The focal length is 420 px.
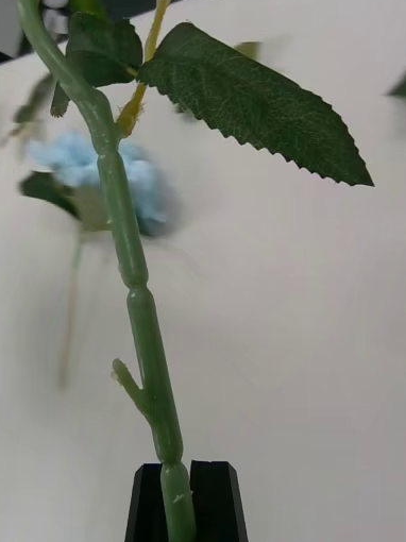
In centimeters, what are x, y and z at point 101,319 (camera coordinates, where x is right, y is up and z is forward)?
(-10.8, -5.1, 43.8)

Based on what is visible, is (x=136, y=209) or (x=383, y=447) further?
(x=136, y=209)

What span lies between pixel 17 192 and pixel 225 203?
368 mm

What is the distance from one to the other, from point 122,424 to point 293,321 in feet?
0.654

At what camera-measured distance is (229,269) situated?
0.354 m

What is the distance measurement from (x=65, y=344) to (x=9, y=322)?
0.132 meters

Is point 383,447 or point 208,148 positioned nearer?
point 383,447

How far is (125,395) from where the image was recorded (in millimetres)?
400

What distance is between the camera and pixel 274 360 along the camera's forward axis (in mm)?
318

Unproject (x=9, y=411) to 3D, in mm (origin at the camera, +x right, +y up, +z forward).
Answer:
(-246, -179, 515)

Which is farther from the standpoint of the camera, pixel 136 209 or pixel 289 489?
pixel 136 209

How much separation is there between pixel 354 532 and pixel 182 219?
27.3cm

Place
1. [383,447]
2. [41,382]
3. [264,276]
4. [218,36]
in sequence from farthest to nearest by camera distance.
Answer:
[41,382]
[218,36]
[264,276]
[383,447]

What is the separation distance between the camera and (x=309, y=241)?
316 mm

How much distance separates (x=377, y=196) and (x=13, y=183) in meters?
0.513

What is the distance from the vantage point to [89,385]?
1.422ft

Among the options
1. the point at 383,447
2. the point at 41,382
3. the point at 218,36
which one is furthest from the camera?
the point at 41,382

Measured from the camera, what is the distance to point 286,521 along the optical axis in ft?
0.963

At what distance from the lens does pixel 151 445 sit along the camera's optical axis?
0.373 m

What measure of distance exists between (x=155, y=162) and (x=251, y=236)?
5.74 inches

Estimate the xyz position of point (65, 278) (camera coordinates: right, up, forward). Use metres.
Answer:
(-0.163, -0.009, 0.487)

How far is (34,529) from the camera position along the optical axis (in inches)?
17.76

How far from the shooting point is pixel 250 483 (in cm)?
31.3
